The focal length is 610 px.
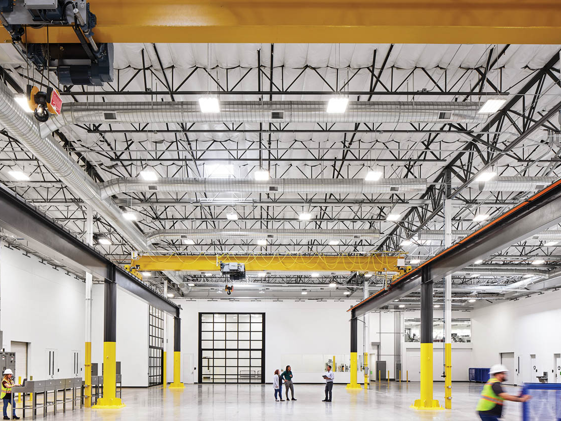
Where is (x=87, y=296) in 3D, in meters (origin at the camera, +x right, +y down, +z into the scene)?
(-8.40, 3.75, 26.26)

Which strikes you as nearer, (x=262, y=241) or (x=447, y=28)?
(x=447, y=28)

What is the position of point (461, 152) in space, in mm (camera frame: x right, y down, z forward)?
(6717, -2156, 22730)

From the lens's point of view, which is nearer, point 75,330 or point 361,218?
point 361,218

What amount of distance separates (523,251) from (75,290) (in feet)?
106

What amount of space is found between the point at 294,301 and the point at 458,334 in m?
17.9

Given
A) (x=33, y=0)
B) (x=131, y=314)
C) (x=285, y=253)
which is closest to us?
(x=33, y=0)

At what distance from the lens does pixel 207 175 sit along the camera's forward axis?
25.6 m

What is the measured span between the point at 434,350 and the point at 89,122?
168 ft

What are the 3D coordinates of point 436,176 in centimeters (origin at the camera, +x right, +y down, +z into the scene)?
(674, -146, 2641)

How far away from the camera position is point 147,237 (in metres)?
31.1

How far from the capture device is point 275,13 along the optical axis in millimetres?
9029

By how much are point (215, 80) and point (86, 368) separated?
15.2 meters

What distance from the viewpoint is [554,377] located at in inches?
1777

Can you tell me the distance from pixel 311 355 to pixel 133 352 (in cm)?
1586

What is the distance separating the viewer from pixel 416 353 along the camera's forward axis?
194 feet

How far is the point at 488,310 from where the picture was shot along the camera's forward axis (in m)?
59.2

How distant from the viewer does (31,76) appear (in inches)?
651

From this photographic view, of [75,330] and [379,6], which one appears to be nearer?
[379,6]

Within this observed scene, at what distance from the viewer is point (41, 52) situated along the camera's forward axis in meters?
8.62

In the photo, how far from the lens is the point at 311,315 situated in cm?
5515

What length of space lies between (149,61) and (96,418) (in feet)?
40.2

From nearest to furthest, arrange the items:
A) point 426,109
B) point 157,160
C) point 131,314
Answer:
point 426,109
point 157,160
point 131,314
